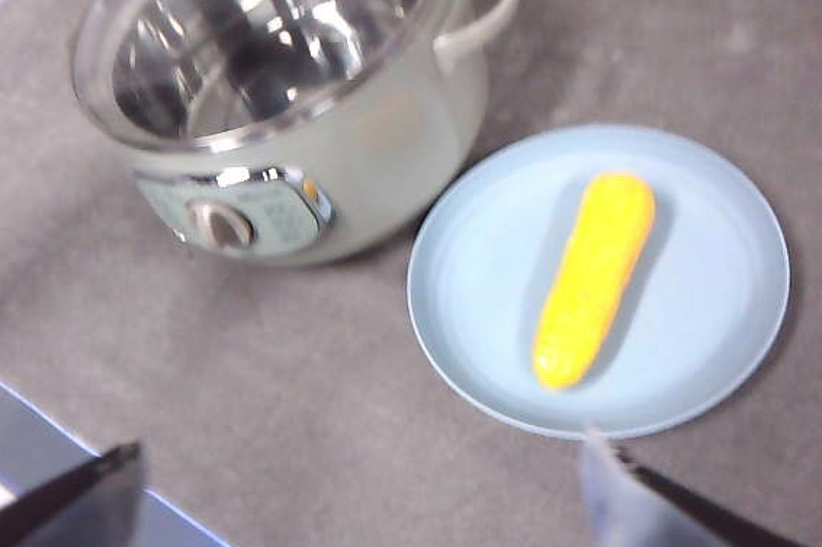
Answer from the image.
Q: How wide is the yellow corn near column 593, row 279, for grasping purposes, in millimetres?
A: From the image, the width of the yellow corn near column 593, row 279 is estimated at 37 mm.
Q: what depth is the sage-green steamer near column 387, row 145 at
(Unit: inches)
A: From the lens, the sage-green steamer near column 387, row 145 is about 14 in away.
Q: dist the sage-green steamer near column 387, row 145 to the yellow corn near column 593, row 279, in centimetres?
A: The sage-green steamer near column 387, row 145 and the yellow corn near column 593, row 279 sit about 13 cm from each other.
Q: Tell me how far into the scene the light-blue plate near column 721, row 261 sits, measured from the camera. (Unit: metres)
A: From where the picture was taken, the light-blue plate near column 721, row 261 is about 0.36 m away.
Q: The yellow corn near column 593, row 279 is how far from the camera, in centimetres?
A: From the lens, the yellow corn near column 593, row 279 is about 35 cm away.
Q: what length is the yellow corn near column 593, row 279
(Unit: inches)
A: The estimate for the length of the yellow corn near column 593, row 279 is 5 in.
